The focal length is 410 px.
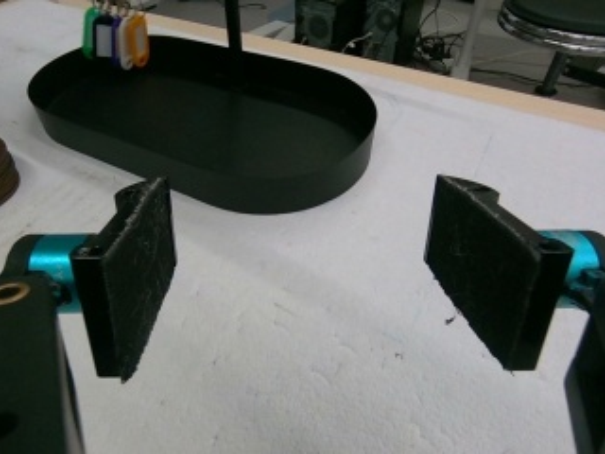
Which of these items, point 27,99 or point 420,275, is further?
point 27,99

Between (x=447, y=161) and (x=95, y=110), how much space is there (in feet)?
0.957

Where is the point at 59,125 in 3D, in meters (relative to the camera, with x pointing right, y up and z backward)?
(-0.180, 0.075, -0.290)

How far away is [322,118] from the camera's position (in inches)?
13.35

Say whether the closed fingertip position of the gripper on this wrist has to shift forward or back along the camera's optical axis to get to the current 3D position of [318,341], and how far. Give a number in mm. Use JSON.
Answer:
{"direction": "forward", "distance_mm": 86}

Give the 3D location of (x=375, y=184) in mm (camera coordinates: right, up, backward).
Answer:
(48, 29, -283)

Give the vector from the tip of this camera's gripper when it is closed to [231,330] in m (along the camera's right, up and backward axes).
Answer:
(-0.035, -0.045, -0.089)

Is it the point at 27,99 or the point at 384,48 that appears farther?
the point at 384,48

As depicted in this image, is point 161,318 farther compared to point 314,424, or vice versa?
point 161,318

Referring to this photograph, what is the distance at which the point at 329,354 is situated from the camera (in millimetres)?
194

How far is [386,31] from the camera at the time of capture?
5.290ft

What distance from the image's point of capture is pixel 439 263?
11.1 centimetres

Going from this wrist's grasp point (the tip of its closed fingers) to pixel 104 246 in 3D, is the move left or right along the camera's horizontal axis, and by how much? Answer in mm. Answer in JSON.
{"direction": "left", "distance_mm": 37}

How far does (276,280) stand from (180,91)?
0.764 feet

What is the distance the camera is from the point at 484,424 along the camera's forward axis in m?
0.175

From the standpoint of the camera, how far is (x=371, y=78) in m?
0.390

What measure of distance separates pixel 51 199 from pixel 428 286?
0.245 meters

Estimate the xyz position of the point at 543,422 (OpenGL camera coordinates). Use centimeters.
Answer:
(9.9, -8.1, -17.7)

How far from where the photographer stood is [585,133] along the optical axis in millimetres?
330

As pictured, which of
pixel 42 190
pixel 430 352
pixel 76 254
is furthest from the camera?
pixel 42 190

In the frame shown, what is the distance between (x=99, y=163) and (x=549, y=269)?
29.7cm

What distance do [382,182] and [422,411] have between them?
0.151m

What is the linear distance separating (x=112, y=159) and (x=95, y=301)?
24.2 cm

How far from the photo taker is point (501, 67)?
182.6 centimetres

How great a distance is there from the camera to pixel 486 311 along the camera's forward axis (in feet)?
0.295

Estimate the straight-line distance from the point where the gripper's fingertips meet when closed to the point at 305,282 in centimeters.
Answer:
11.3

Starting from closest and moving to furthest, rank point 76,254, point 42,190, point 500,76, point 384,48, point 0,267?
point 76,254 < point 0,267 < point 42,190 < point 384,48 < point 500,76
